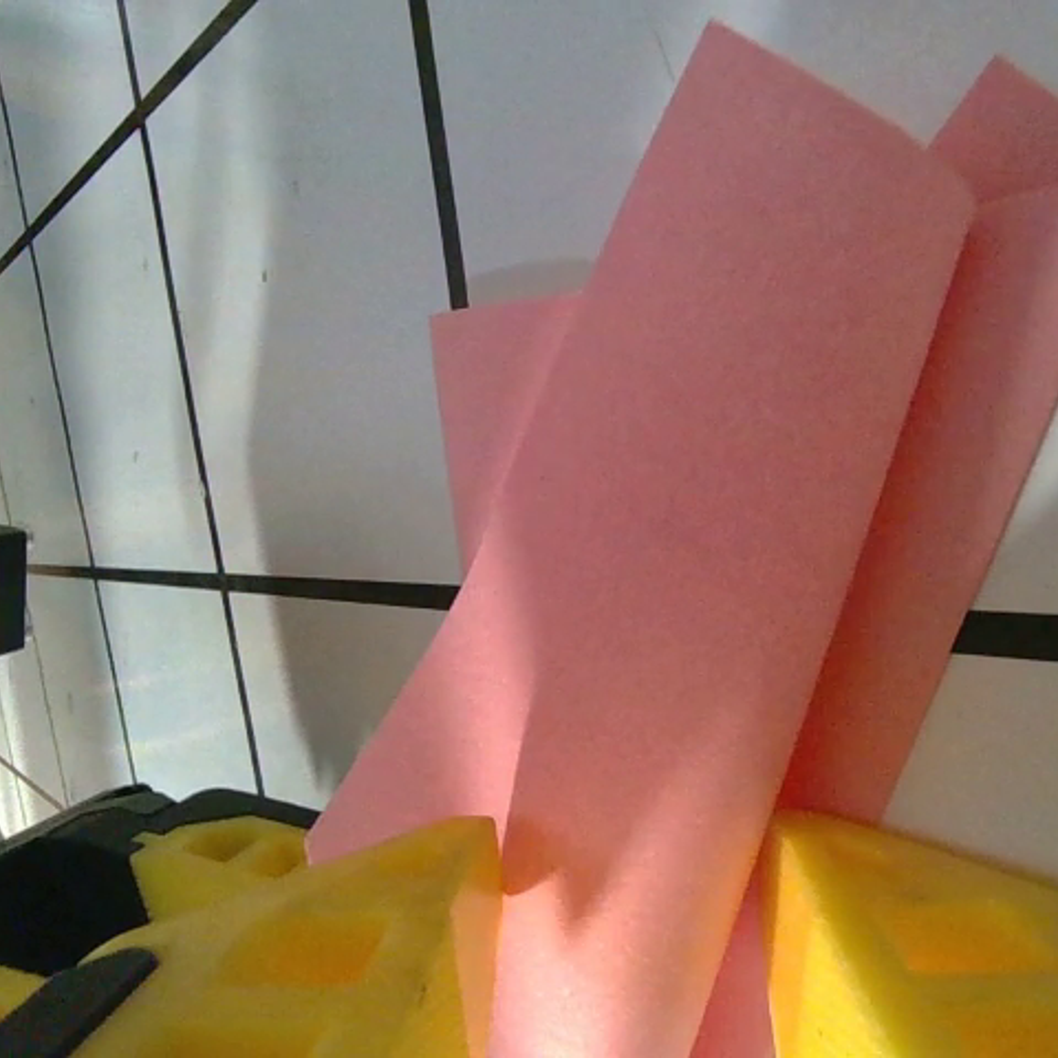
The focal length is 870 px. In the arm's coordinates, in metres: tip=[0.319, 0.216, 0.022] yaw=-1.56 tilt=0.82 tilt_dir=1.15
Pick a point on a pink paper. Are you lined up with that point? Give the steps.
Pink paper: at (640, 622)
Where the gripper would land if lowered straight down: (626, 859)
Error right in the picture ≈ 0.006 m
Error up in the picture ≈ 0.028 m
Picture right, in the arm's axes = (cos(yaw), sin(yaw)) = (cos(-1.56), sin(-1.56)) = (0.011, -1.000)
Picture up, in the arm's axes = (-sin(yaw), cos(yaw)) = (1.000, 0.011)
Move = error right · picture right + error up · picture up = 0.006 · (0.011, -1.000) + 0.028 · (1.000, 0.011) = (0.028, -0.006) m
Target = tip + move = (0.319, 0.216) + (0.028, -0.006) = (0.347, 0.210) m
Distance to move = √(0.028² + (-0.006)²) = 0.029 m
Lined up (within 0.02 m)? 0.029 ≥ 0.02, so no
